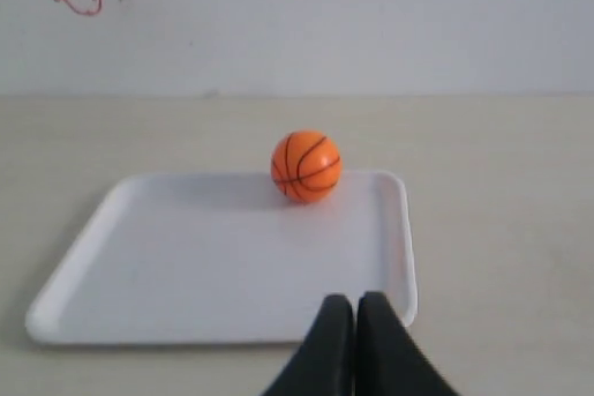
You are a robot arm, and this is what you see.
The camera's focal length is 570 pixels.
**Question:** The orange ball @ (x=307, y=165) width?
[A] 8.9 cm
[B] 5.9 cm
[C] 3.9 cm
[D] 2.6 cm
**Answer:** B

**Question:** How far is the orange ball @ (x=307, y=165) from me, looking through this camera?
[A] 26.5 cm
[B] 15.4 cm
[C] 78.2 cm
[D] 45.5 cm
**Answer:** D

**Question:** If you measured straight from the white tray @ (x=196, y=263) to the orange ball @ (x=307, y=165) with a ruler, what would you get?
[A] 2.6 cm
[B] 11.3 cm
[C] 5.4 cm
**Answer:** B

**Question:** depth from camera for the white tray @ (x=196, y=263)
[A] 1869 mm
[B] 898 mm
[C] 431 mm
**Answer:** C

